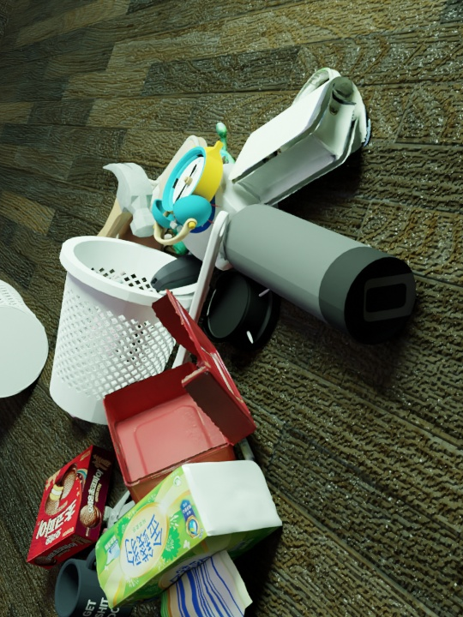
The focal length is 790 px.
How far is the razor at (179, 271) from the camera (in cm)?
98.7
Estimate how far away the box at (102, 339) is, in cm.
123.1
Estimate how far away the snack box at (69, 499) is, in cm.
113.6
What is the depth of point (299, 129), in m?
0.861
